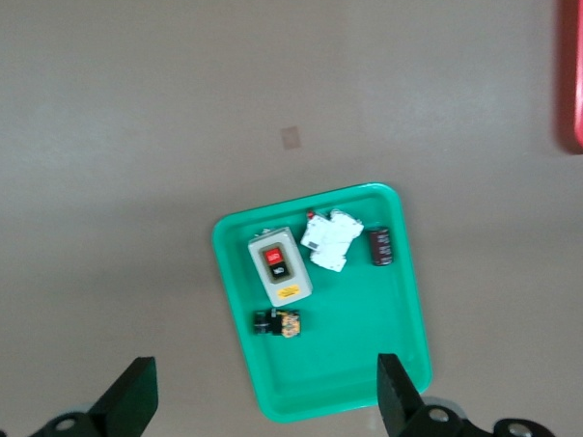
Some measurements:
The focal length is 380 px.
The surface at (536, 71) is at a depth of 0.50 metres.
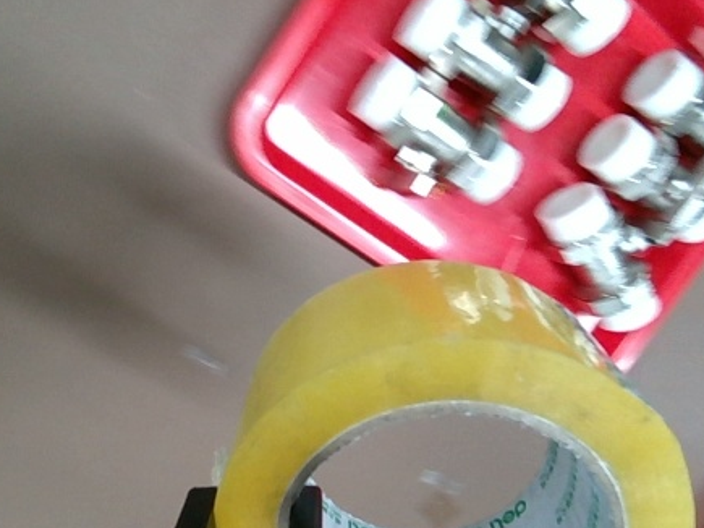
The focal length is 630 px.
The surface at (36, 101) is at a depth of 0.35 metres.
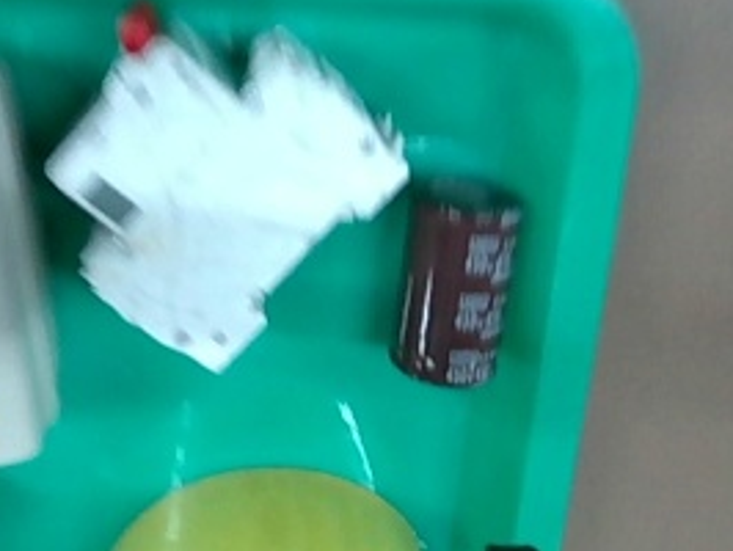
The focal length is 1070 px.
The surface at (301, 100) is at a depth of 0.25 metres.
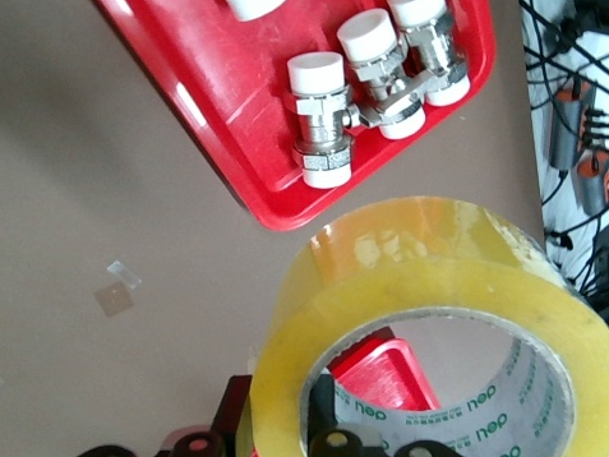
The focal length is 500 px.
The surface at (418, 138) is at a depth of 0.45 metres.
